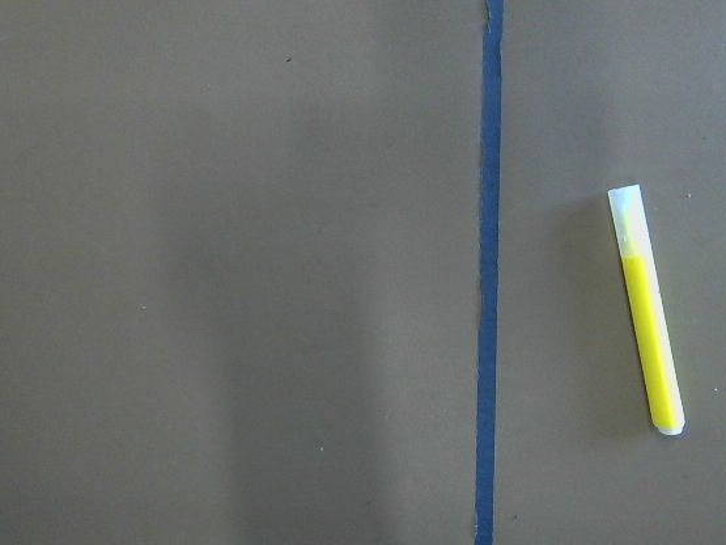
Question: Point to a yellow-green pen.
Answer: (649, 312)

